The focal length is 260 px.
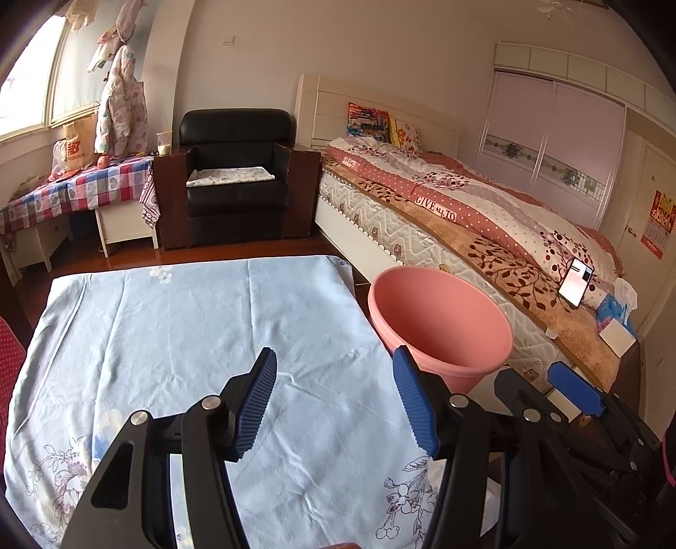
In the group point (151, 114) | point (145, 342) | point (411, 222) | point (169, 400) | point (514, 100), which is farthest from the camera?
point (514, 100)

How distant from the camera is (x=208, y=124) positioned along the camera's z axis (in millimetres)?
1348

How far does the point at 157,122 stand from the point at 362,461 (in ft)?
6.810

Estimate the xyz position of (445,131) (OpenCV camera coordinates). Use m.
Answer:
(1.122, -1.613, 2.178)

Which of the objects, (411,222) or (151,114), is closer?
(411,222)

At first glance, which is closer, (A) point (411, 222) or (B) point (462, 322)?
(B) point (462, 322)

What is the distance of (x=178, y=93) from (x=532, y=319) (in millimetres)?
2288

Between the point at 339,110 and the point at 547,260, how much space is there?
5.965 feet

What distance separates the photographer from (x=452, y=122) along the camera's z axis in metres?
2.176

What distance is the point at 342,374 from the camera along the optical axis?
0.272 meters

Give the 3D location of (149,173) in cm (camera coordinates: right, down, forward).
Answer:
(-93.5, -56.5, 96.1)

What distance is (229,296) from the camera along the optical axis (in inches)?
13.42

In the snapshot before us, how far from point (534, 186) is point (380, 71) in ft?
6.470

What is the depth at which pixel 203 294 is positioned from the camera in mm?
333

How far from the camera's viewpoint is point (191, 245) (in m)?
1.285

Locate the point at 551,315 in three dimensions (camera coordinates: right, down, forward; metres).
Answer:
(0.491, 0.066, 0.442)

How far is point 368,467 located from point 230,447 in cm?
17.9

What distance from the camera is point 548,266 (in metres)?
0.533

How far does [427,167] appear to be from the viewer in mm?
1081

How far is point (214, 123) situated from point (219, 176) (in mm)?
567

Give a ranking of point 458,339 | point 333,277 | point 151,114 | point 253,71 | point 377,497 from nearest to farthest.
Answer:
point 377,497
point 333,277
point 458,339
point 151,114
point 253,71

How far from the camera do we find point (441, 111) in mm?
2114

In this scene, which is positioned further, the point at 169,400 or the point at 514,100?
the point at 514,100
